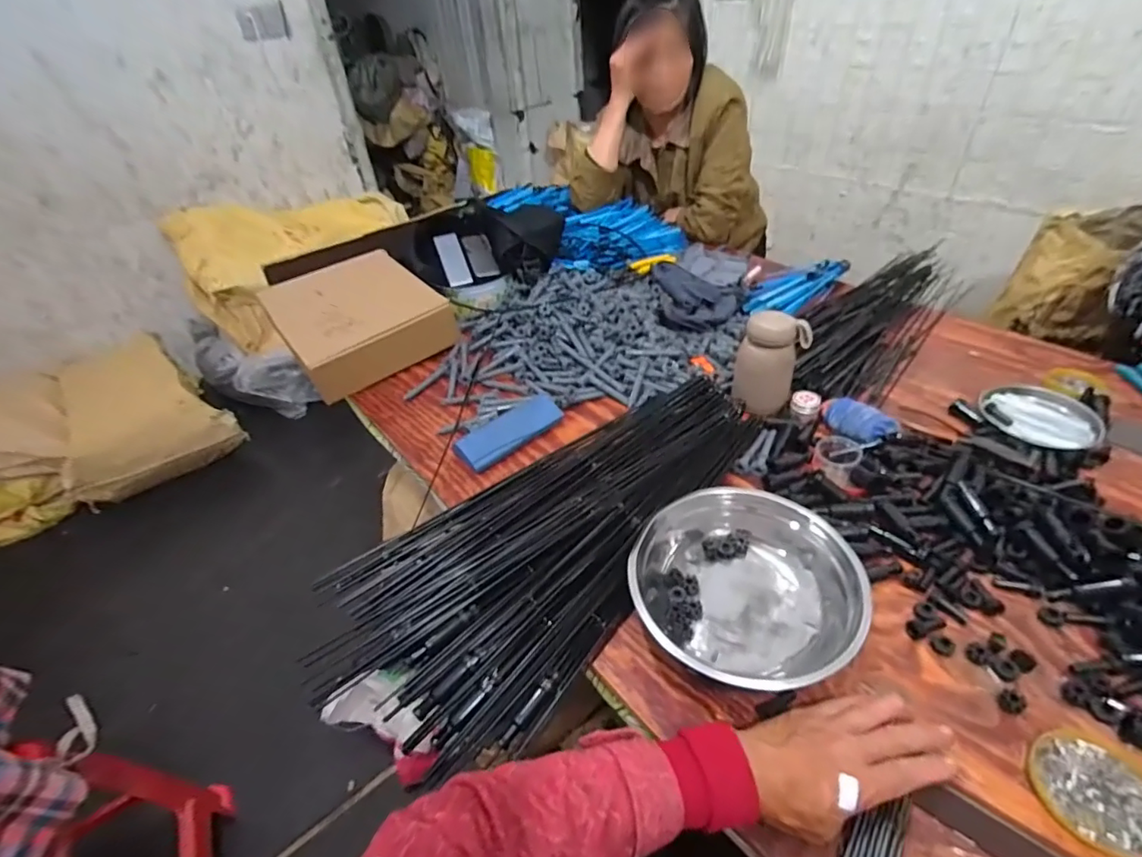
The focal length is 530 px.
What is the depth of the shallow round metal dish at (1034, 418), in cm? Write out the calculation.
Opposite edges: (977, 401), (1106, 436)
True size ≈ 18.4 cm
Apparent size = √((1106 - 977)² + (436 - 401)²) = 134 px
Distance = focal length · true size / apparent size = 530 · 18.4 / 134 = 72.8 cm
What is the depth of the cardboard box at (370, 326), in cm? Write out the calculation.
Opposite edges: (302, 367), (447, 298)
True size ≈ 30.6 cm
Apparent size = √((447 - 302)² + (367 - 298)²) = 161 px
Distance = focal length · true size / apparent size = 530 · 30.6 / 161 = 100.7 cm
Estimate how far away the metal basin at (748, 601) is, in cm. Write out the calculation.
Opposite edges: (628, 588), (870, 588)
True size ≈ 24.6 cm
Apparent size = 870 - 628 = 242 px
Distance = focal length · true size / apparent size = 530 · 24.6 / 242 = 53.9 cm
